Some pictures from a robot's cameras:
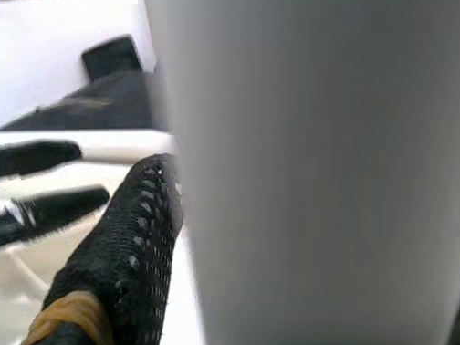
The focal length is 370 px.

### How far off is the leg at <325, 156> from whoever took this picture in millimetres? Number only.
45

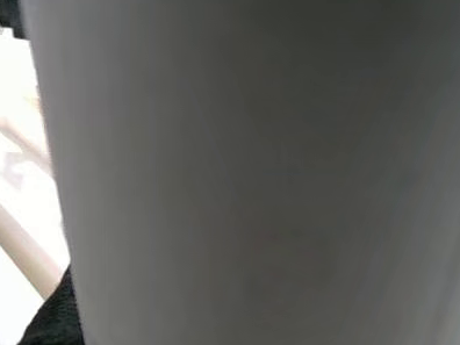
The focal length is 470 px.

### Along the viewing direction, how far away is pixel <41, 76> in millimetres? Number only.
53

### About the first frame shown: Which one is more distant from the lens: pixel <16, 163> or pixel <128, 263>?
pixel <16, 163>

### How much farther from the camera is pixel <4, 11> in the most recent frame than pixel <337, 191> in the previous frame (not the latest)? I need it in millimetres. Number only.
176

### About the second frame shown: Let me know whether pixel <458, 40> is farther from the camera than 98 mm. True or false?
false

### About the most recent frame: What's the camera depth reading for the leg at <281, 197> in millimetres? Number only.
46

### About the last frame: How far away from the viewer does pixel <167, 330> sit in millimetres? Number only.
54

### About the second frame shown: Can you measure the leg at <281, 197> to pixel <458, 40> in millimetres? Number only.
20

